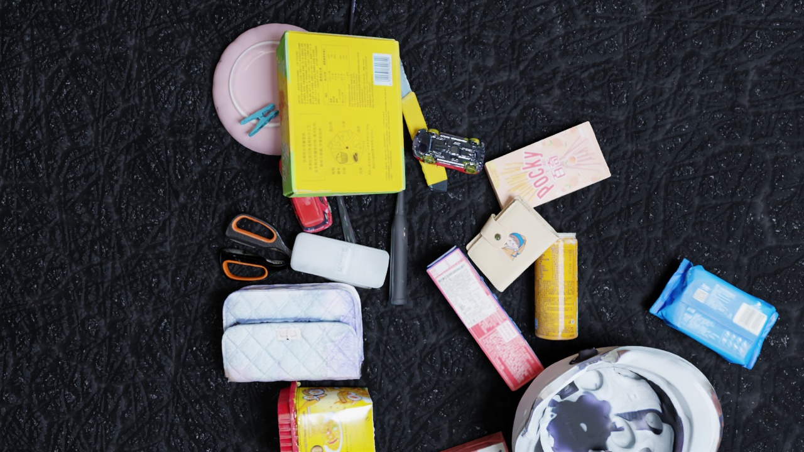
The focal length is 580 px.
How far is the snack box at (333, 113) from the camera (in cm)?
78.0
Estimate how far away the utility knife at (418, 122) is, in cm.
82.8
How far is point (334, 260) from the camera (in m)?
0.807
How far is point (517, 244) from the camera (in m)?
0.781
